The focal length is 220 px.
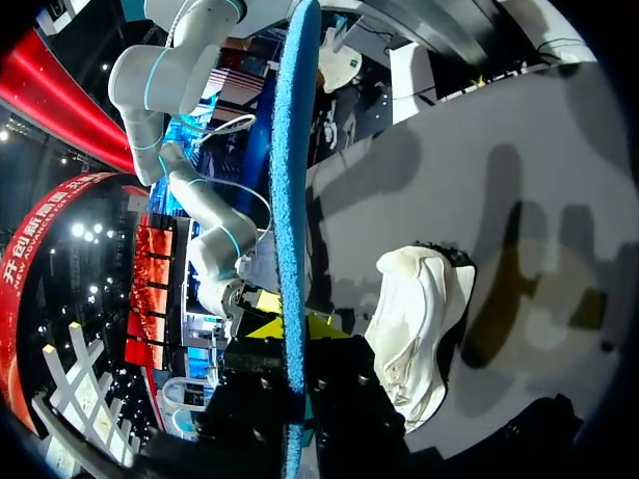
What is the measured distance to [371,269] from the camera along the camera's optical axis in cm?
41.3

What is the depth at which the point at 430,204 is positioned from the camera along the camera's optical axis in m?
0.302

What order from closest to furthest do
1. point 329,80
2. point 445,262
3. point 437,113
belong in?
point 445,262 < point 437,113 < point 329,80

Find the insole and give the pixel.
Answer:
(294, 175)

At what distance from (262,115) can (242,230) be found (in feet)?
7.260

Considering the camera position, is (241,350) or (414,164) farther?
(414,164)

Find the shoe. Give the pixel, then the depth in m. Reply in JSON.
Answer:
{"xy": [420, 320], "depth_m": 0.191}

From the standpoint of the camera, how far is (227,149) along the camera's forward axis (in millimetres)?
2031

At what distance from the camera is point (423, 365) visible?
19.2 centimetres

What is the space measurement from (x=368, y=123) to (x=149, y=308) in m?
6.913

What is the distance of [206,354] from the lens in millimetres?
5147

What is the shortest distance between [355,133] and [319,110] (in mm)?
1315

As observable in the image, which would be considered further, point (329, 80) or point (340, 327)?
point (329, 80)

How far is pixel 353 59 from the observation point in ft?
4.619

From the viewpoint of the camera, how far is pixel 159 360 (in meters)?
4.716

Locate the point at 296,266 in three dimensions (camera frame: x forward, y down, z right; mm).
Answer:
(63, 8, -7)

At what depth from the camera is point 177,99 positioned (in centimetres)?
24.4

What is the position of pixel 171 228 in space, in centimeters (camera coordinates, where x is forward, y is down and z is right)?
(515.2, -30.7, -410.6)

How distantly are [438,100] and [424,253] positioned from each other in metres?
0.588
